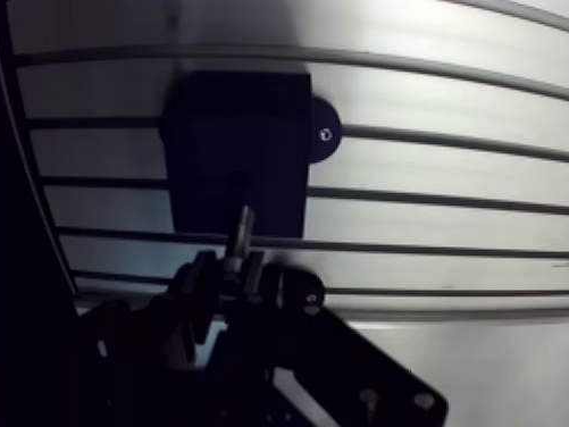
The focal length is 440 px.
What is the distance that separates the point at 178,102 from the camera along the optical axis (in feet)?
0.716

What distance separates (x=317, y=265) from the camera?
0.353 metres

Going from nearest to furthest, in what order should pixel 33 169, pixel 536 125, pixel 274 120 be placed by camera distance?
pixel 274 120
pixel 536 125
pixel 33 169

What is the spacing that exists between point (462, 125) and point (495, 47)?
0.060 metres

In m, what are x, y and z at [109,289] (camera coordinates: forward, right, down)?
(0.380, -0.164, 0.069)

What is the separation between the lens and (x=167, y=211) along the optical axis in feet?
1.066

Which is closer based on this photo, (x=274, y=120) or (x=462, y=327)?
(x=274, y=120)

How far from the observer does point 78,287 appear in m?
0.380

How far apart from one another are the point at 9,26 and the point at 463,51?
303 millimetres

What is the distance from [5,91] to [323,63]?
21.9 cm

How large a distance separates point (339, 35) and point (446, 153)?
113 millimetres

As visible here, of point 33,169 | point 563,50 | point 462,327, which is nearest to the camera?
point 563,50

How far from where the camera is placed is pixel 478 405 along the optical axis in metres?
0.478

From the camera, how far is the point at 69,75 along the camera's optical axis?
259 mm

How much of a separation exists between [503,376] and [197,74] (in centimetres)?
45.3

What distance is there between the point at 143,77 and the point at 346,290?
240 mm

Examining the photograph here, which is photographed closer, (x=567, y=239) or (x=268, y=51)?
(x=268, y=51)

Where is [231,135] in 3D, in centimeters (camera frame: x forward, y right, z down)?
(21.0, -2.6, -3.8)

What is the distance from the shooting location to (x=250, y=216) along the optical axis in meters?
0.199

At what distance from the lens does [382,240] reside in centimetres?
33.6

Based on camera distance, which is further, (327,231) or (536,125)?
(327,231)

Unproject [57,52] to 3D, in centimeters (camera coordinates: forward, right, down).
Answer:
(25.4, -15.6, -11.0)

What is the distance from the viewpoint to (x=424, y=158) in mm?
291
